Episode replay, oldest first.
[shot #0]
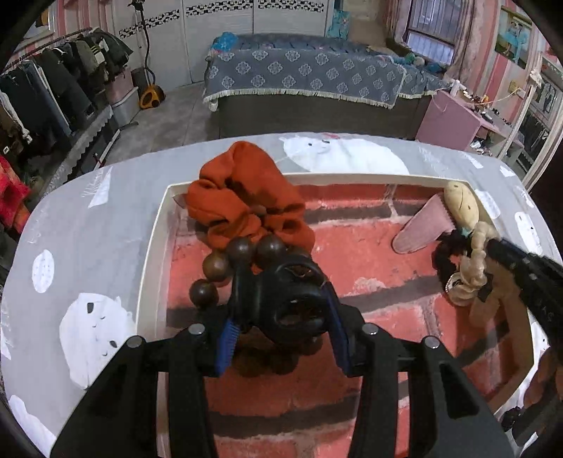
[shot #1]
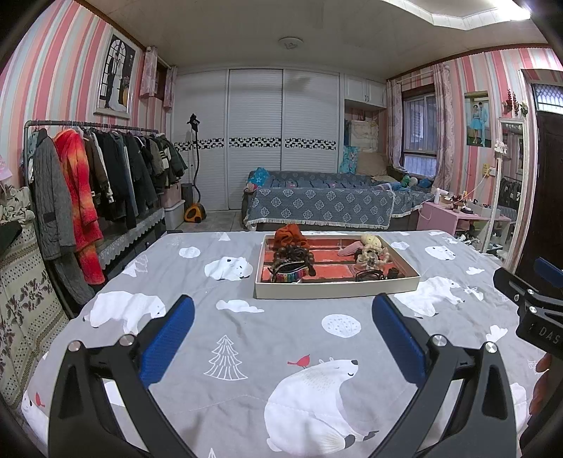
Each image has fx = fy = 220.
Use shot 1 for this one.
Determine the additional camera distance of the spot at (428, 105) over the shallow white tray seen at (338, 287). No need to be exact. 81 in
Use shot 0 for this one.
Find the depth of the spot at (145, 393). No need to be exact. 2 in
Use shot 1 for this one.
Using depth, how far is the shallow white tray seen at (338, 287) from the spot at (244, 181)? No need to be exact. 138 in
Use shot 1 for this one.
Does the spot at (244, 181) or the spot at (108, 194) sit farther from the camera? the spot at (244, 181)
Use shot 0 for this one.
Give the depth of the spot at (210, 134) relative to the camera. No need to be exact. 63 in
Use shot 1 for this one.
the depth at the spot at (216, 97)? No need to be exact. 122 in
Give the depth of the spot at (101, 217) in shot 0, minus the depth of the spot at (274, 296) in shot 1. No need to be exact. -8 in
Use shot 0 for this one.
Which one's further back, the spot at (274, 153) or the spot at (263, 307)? the spot at (274, 153)
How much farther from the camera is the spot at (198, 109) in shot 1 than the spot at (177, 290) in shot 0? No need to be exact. 117 in
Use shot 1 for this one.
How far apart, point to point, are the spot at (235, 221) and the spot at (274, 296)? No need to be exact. 116 in
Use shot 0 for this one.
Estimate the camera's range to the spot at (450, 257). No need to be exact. 7 in
